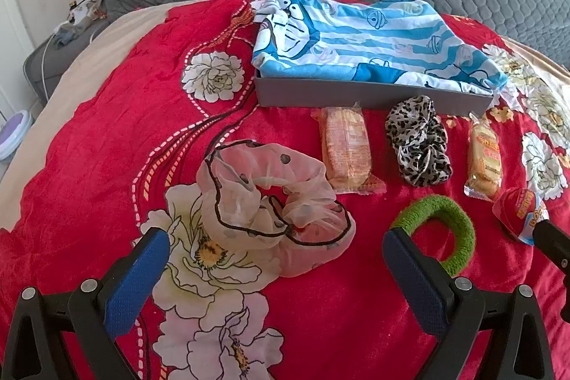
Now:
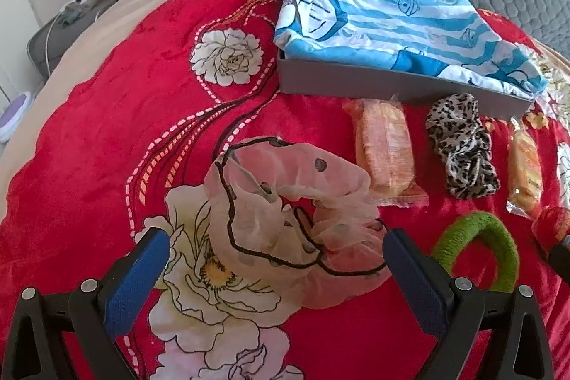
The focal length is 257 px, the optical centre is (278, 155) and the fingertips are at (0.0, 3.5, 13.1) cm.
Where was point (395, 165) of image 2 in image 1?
[354, 159]
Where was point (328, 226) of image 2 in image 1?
[294, 207]
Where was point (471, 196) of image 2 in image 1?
[427, 182]
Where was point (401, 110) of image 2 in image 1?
[360, 114]
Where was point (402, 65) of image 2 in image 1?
[362, 76]
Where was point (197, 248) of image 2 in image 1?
[192, 235]
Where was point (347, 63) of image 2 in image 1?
[313, 78]
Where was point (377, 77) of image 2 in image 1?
[340, 88]
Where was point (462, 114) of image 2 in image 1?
[418, 114]
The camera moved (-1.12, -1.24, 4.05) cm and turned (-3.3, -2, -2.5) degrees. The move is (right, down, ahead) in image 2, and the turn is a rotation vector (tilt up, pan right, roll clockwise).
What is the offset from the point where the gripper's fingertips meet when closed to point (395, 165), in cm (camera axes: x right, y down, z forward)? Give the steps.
Same point in image 1: (354, 159)
Lens distortion: too large to triangulate
Estimated depth ~ 16.5 cm
Right of the camera ~ 8.1 cm
Down from the camera ~ 0.7 cm
Offset = (right, down, depth) - fingertips = (8.1, 0.7, 16.5) - (0.0, 3.5, 13.1) = (8.1, -2.8, 3.4) cm
Between the fingers? no
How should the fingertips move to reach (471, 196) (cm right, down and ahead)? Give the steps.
Same point in image 1: (427, 182)
Lens distortion: too large to triangulate
Estimated depth ~ 15.2 cm
Right of the camera ~ 14.6 cm
Down from the camera ~ 3.1 cm
Offset = (right, down, depth) - fingertips = (14.6, 3.1, 15.2) - (0.0, 3.5, 13.1) = (14.6, -0.4, 2.1) cm
Between the fingers? no
